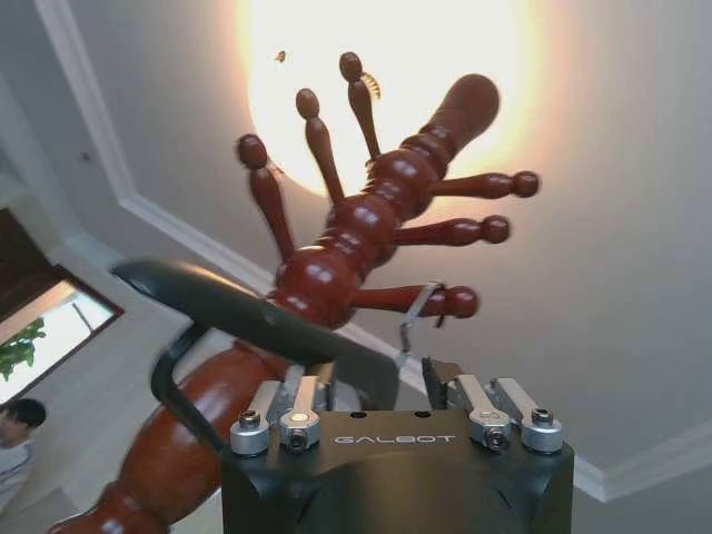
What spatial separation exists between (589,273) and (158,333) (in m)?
3.543

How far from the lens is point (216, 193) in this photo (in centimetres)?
283.5

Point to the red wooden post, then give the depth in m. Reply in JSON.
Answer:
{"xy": [367, 223], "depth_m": 0.454}

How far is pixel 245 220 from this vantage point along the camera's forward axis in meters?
2.861

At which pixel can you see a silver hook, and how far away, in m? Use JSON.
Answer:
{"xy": [421, 302], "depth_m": 0.364}

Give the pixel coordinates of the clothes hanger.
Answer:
(224, 304)

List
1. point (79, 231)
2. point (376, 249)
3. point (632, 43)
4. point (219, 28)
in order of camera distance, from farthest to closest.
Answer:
point (79, 231)
point (219, 28)
point (632, 43)
point (376, 249)

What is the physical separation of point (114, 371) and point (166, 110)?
7.609 feet

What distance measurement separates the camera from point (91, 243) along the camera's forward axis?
14.219ft

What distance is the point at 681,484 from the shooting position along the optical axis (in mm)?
2091

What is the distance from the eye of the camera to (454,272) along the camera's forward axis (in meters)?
2.143

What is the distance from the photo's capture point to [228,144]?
7.797 ft

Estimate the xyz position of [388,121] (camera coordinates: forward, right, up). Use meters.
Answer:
(1.588, 0.110, 0.547)

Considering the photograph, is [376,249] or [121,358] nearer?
[376,249]

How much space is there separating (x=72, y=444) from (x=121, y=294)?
134.9 centimetres

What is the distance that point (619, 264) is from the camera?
164.5 centimetres

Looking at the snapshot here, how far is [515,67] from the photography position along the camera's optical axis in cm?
135.9

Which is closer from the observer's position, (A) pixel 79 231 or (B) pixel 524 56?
(B) pixel 524 56

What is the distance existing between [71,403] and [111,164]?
1923 millimetres

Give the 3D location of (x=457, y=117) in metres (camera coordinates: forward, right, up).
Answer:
(0.592, 0.134, 0.210)
